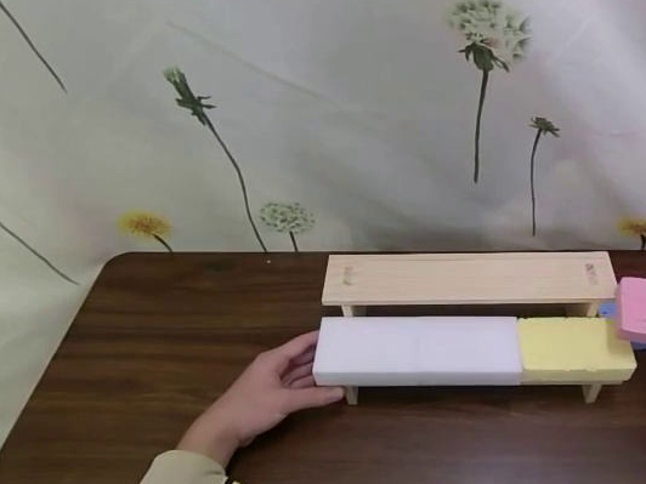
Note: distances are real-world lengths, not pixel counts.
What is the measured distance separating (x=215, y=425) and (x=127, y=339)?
22.3 centimetres

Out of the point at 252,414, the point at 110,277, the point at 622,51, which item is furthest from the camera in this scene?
the point at 110,277

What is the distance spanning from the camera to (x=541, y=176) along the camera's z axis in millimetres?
615

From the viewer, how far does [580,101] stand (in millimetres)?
498

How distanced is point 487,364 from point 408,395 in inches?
4.22

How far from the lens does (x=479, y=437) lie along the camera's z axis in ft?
1.847

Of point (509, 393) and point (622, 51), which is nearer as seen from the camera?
point (622, 51)

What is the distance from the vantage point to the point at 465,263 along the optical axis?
0.596m

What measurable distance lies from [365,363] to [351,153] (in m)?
0.247

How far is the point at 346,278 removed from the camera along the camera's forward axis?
597 mm

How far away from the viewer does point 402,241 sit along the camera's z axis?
754mm

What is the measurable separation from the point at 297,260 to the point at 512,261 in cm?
30.0

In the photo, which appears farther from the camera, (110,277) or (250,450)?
(110,277)

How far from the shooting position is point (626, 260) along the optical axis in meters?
0.769

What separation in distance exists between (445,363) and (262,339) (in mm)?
234

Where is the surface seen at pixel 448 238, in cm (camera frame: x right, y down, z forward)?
(16.2, -0.5, 74.1)

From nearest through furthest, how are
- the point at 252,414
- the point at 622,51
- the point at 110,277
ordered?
the point at 622,51 < the point at 252,414 < the point at 110,277

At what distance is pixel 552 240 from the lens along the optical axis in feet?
2.335

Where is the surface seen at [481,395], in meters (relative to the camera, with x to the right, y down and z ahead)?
(0.165, 0.179, 0.591)

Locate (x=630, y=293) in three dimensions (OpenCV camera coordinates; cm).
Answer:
(28.8, 5.4, 50.9)

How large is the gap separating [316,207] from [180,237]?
19.7cm

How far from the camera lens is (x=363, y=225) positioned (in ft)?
2.417
